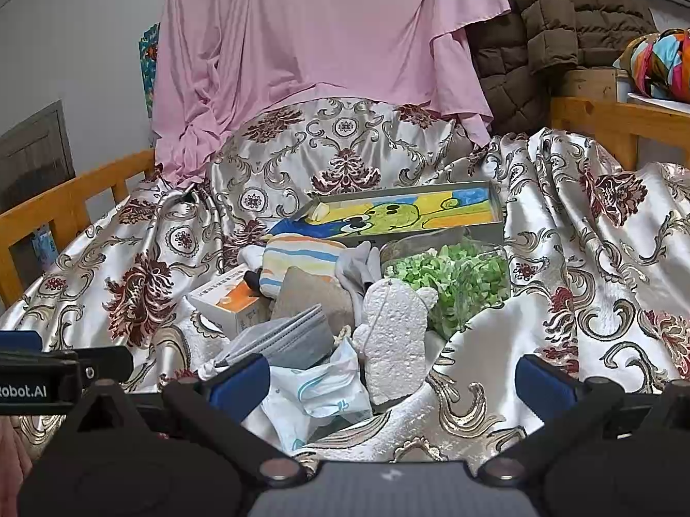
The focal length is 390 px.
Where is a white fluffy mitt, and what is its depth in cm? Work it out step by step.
Position in the image: (389, 335)
Opposite edges: (382, 403), (401, 281)
Span in pixels = sqrt((401 - 382)^2 + (403 - 281)^2) = 123 px
Actual span: about 9.9 cm
Distance from the camera = focal length * actual span / span in pixels = 390 * 9.9 / 123 = 31.4 cm
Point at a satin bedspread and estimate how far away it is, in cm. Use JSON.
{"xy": [650, 275], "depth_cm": 34.2}
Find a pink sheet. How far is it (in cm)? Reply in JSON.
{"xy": [297, 2], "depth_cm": 102.5}
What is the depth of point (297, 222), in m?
0.662
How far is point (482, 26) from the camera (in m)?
0.854
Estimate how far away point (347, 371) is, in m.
0.265
